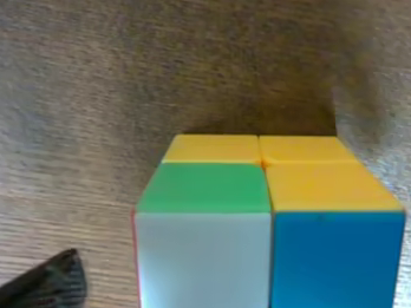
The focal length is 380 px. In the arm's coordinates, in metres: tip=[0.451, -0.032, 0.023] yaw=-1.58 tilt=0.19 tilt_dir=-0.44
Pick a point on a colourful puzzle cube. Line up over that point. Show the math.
Colourful puzzle cube: at (269, 233)
Spot straight below the gripper: (255, 271)
Gap right in the picture ≈ 0.001 m
Gap up in the picture ≈ 0.022 m
Picture right, in the arm's axes = (cos(yaw), sin(yaw)) = (cos(-1.58), sin(-1.58)) = (-0.009, -1.000)
Picture up, in the arm's axes = (-sin(yaw), cos(yaw)) = (1.000, -0.009)
Move = gap right × picture right + gap up × picture up = 0.001 × (-0.009, -1.000) + 0.022 × (1.000, -0.009) = (0.022, -0.001) m
Target = tip + move = (0.451, -0.032) + (0.022, -0.001) = (0.473, -0.033) m
Distance to move = √(0.022² + (-0.001)²) = 0.022 m
Lined up before moving (within 0.02 m)? 0.022 ≥ 0.02, so no
